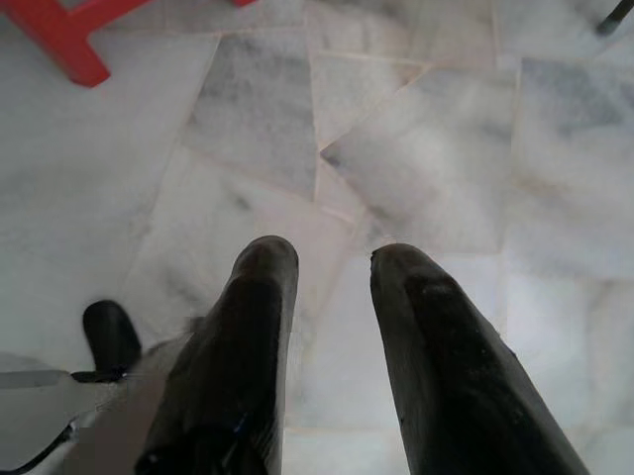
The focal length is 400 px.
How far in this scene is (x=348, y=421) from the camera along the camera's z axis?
642 mm

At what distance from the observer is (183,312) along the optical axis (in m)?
0.633

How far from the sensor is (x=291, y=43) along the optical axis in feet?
2.145

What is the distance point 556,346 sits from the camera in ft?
2.194

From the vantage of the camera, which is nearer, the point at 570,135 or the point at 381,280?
the point at 381,280

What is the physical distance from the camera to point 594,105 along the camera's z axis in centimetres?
68.8

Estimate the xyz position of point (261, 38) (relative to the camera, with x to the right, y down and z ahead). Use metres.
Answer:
(-0.088, -0.315, 0.651)

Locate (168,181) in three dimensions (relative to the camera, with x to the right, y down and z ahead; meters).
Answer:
(-0.233, -0.078, 0.636)

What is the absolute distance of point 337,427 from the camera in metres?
0.641

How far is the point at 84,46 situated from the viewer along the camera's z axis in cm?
55.4

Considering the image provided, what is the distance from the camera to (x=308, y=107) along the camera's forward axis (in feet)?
2.139

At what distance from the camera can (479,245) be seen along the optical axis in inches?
26.10

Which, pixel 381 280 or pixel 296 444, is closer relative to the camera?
pixel 381 280

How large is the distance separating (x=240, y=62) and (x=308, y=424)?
0.595 m

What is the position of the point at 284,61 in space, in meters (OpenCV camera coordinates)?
(-0.049, -0.276, 0.652)

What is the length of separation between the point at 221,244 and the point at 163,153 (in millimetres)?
172

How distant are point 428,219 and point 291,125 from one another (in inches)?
10.72

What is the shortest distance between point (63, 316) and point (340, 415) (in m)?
0.464

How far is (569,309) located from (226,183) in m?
0.612

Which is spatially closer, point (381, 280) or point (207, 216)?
point (381, 280)

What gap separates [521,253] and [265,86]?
508 millimetres
